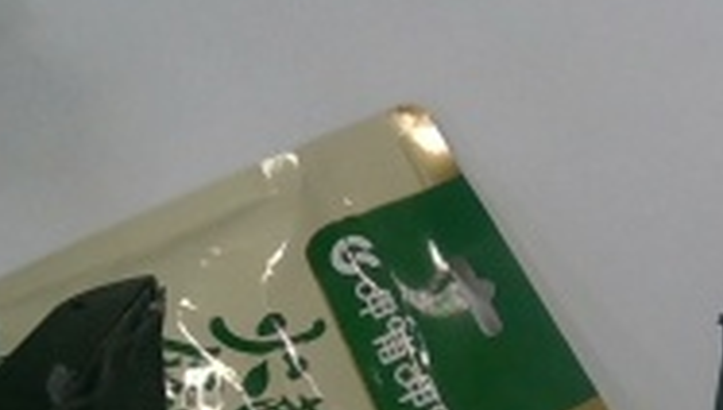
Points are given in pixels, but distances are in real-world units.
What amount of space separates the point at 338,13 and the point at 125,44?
2.77 inches

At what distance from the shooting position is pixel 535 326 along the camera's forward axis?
20.6 cm

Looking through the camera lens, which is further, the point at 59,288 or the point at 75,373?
the point at 59,288

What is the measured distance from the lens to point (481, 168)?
0.801ft

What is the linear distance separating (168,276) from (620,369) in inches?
4.80

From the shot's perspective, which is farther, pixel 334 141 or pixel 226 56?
pixel 226 56

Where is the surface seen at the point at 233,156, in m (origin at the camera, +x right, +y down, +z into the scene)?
(-0.038, -0.014, 0.254)

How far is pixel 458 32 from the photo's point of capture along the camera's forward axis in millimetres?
270

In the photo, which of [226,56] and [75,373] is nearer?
[75,373]

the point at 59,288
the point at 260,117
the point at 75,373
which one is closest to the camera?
the point at 75,373

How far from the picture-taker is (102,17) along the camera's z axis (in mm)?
289

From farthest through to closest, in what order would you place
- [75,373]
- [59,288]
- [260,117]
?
[260,117] → [59,288] → [75,373]

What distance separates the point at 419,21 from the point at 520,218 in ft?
0.255

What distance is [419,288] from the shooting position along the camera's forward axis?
0.715 ft

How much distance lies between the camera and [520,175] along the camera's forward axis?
24.2 centimetres

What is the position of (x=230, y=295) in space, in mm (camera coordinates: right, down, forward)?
(-35, 24, 223)

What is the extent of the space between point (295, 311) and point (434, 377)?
0.041 meters

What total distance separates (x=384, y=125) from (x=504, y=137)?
35mm

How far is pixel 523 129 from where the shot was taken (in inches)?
9.83

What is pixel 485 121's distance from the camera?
0.252 metres

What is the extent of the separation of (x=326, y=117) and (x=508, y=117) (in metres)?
0.054

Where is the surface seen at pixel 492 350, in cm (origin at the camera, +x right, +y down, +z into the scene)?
(3.3, 3.6, 20.5)

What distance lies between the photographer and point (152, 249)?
23.7 cm
